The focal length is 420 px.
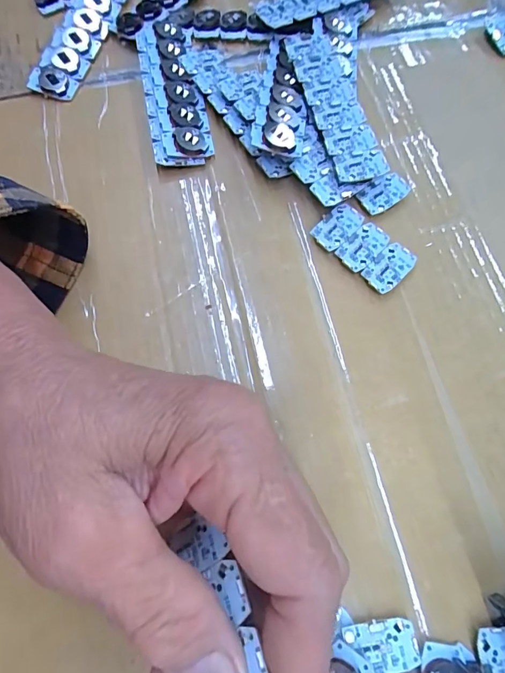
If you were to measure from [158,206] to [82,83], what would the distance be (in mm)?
108

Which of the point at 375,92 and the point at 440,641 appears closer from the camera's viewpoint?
the point at 440,641

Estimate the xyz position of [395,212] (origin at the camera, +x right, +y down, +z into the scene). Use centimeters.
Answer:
(8.1, -7.0, 23.9)

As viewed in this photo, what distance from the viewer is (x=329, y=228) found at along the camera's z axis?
0.231 m

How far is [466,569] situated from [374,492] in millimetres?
48

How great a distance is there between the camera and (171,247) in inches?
9.24

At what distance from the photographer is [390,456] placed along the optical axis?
197 millimetres

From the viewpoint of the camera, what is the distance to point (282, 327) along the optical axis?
217mm

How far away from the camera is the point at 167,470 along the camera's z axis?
0.108m

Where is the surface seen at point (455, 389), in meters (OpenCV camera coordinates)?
(0.101, 0.026, 0.208)

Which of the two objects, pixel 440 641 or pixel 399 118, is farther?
pixel 399 118

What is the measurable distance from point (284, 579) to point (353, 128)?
22.9 cm

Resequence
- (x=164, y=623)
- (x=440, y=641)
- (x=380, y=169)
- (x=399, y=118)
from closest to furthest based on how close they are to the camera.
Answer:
(x=164, y=623) < (x=440, y=641) < (x=380, y=169) < (x=399, y=118)

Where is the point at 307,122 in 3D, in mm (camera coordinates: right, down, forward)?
(32, -126, 248)

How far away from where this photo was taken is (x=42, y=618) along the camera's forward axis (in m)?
0.175

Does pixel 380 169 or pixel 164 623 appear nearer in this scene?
pixel 164 623

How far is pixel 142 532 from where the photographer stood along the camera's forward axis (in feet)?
0.350

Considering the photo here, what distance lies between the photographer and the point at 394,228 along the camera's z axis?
0.235m

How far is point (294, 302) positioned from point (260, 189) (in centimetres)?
7.5

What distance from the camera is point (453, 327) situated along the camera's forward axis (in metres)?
0.219

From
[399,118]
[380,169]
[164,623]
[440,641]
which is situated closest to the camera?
[164,623]

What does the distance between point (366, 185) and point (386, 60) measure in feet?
0.386

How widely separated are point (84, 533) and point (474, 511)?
169 millimetres
